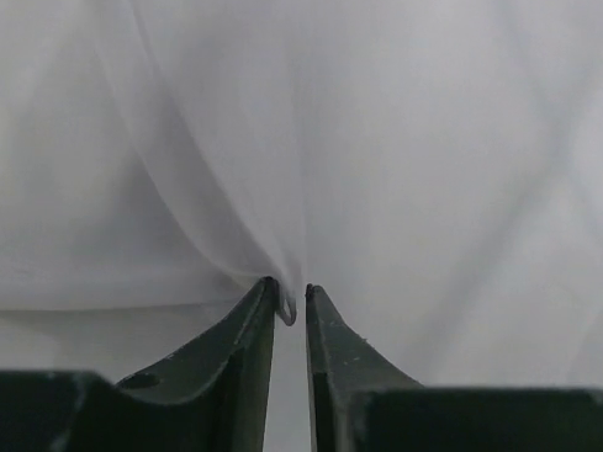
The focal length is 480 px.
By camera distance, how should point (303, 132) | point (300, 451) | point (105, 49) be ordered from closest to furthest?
point (105, 49), point (303, 132), point (300, 451)

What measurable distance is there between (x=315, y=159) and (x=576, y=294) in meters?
0.138

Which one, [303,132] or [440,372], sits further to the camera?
[440,372]

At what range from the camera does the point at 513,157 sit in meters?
0.189

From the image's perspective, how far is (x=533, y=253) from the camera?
200 mm

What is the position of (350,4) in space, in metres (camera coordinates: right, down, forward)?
(0.016, -0.073, 0.160)

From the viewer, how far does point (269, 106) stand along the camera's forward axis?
0.518ft

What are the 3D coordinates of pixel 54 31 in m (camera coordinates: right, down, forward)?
(-0.069, -0.055, 0.137)

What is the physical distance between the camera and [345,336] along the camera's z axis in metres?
0.101

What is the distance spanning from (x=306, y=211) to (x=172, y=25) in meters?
0.072

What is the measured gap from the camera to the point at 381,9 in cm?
16.3

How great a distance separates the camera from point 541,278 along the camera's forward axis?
20.4 centimetres

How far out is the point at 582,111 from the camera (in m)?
0.195

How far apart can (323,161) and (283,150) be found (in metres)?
0.015

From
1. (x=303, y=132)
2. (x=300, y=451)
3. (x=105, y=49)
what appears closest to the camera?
(x=105, y=49)

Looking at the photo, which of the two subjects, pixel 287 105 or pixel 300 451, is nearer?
pixel 287 105

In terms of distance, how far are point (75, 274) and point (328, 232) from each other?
0.083m

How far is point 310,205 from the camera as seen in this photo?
0.550 feet

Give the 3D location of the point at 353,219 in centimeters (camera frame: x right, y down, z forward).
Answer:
(1.9, -0.2, 17.4)

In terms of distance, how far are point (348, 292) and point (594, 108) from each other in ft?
0.419

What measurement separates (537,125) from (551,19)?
40 millimetres

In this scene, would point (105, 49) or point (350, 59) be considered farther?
point (350, 59)

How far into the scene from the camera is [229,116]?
0.155m
